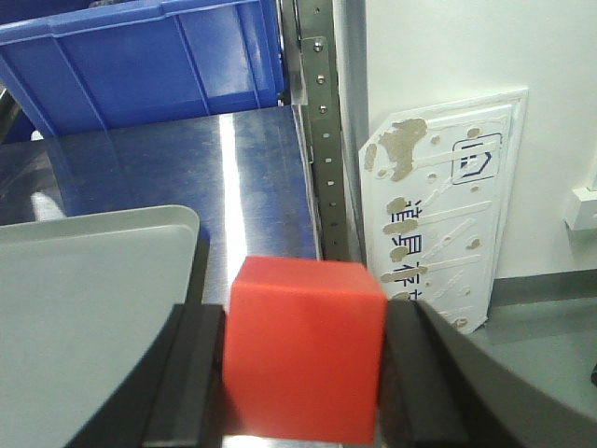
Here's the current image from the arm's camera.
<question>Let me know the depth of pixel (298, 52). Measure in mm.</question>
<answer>That's 702 millimetres.</answer>
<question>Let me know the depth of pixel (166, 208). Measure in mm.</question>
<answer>That's 414 millimetres.</answer>
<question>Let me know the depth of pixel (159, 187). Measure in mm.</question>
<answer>That's 474 millimetres.</answer>
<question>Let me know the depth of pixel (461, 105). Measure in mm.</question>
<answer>That's 842 millimetres.</answer>
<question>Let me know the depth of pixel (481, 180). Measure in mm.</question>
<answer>That's 939 millimetres.</answer>
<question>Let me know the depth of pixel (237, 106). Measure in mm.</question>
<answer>That's 613 millimetres.</answer>
